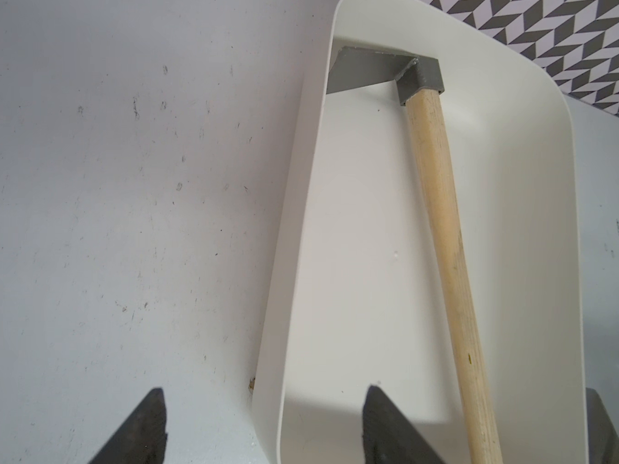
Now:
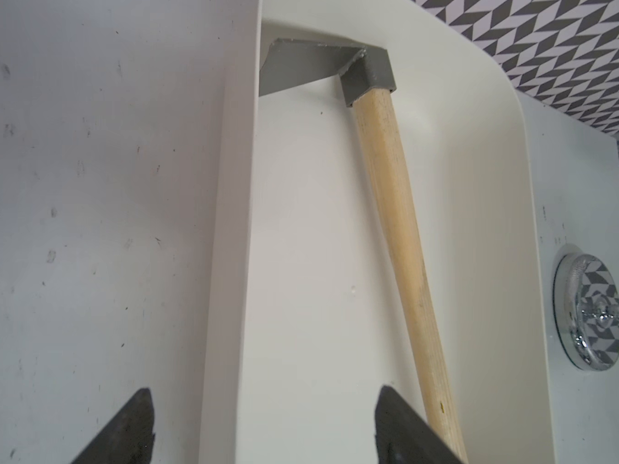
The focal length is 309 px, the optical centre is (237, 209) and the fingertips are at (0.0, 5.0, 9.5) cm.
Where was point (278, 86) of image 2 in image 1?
[343, 87]
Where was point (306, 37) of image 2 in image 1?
[367, 47]
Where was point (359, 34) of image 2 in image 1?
[414, 47]
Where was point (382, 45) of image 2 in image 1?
[434, 56]
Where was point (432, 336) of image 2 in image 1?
[462, 298]
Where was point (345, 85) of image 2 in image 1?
[400, 89]
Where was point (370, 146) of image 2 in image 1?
[417, 136]
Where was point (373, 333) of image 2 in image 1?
[410, 294]
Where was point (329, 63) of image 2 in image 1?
[387, 70]
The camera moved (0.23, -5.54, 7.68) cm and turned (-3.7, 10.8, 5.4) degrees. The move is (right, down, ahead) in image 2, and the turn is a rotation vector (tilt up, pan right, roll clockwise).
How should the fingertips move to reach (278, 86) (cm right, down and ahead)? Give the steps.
In image 1: (343, 87)
Lens distortion: small, but non-square pixels can throw off triangulation
Estimated depth ≈ 25.5 cm
Right of the camera ≈ 3.4 cm
Down from the camera ≈ -9.6 cm
From the fingertips = (right, down, depth) − fingertips = (3.4, -9.6, 25.5) − (0.0, 5.0, 9.5) = (3.4, -14.6, 16.0) cm
Between the fingers? no
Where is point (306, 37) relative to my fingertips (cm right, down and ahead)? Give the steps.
In image 1: (367, 47)
Lens distortion: small, but non-square pixels can throw off triangulation
Estimated depth ≈ 23.8 cm
Right of the camera ≈ 5.3 cm
Down from the camera ≈ -12.5 cm
From the fingertips = (right, down, depth) − fingertips = (5.3, -12.5, 23.8) − (0.0, 5.0, 9.5) = (5.3, -17.5, 14.3) cm
Between the fingers? no
